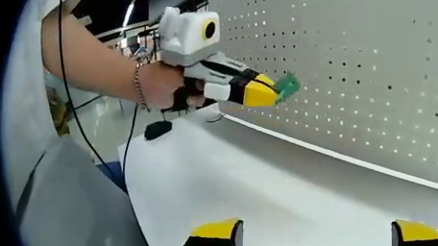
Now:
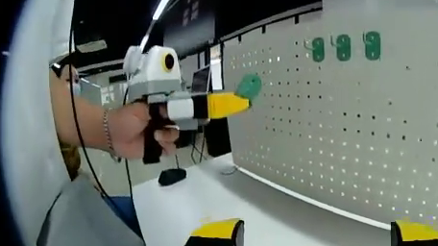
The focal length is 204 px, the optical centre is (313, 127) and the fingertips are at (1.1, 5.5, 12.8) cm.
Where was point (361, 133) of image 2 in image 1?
[346, 80]
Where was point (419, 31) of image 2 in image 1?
out of view
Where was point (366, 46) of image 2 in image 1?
out of view
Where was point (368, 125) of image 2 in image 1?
[353, 73]
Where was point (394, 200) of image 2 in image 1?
[380, 149]
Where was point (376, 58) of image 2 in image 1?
out of view
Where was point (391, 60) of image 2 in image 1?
[378, 0]
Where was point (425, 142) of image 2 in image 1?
[411, 93]
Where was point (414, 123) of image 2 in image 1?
[401, 73]
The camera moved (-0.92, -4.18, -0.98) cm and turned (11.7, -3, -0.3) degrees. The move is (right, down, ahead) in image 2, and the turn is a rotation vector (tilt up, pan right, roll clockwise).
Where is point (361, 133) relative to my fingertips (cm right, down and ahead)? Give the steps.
Same point in image 1: (346, 80)
Lens distortion: too large to triangulate
Depth by eye ≈ 33.2 cm
Right of the camera ≈ 8.0 cm
Down from the camera ≈ 0.9 cm
From the fingertips = (right, down, depth) − fingertips = (8.0, 0.9, 33.2) − (1.1, 5.5, 12.8) = (6.9, -4.6, 20.4) cm
Between the fingers? no
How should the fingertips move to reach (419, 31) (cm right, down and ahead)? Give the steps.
Same point in image 1: out of view, so can't triangulate
Depth by eye ≈ 23.8 cm
Right of the camera ≈ 15.0 cm
Down from the camera ≈ -13.7 cm
From the fingertips = (right, down, depth) − fingertips = (15.0, -13.7, 23.8) − (1.1, 5.5, 12.8) = (13.9, -19.2, 11.0) cm
Between the fingers? no
